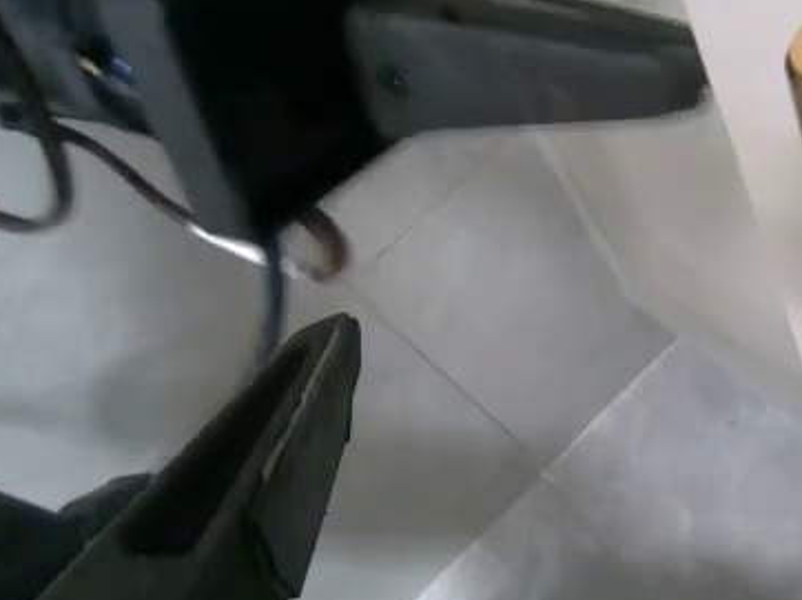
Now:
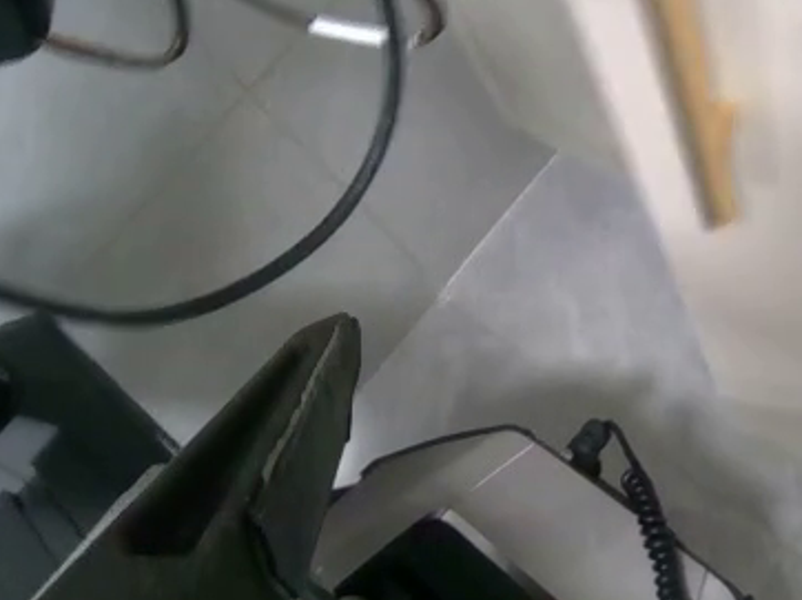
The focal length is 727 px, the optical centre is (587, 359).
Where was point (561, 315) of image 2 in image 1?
[672, 520]
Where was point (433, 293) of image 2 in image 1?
[534, 471]
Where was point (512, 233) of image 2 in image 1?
[629, 413]
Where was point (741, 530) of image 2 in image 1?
out of view
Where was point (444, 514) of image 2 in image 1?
out of view
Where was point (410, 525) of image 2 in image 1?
out of view
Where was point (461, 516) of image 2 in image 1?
out of view
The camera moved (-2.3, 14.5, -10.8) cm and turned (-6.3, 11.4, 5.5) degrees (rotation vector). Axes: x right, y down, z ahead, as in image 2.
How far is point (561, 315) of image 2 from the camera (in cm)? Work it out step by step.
Match in image 1: (672, 520)
Lens distortion: small
Corrected for the turn = (672, 520) rotated by (6.3, -11.4, -5.5) degrees = (538, 435)
Parallax in y = 435 - 315 = 120 px
Pixels from centre = 435 - 359 = 76 px
Depth = (focal length * move down - pixels from centre * move ahead) / parallax = (727 * 14.5 - 76 * (-10.8)) / 120 = (10541.5 - (-820.8)) / 120 = 11362.3 / 120 = 94.7 cm
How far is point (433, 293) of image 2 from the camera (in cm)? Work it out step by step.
Match in image 1: (534, 471)
Lens distortion: small
Corrected for the turn = (534, 471) rotated by (6.3, -11.4, -5.5) degrees = (394, 404)
Parallax in y = 404 - 293 = 111 px
Pixels from centre = 404 - 359 = 45 px
Depth = (focal length * move down - pixels from centre * move ahead) / parallax = (727 * 14.5 - 45 * (-10.8)) / 111 = (10541.5 - (-486)) / 111 = 11027.5 / 111 = 99.3 cm
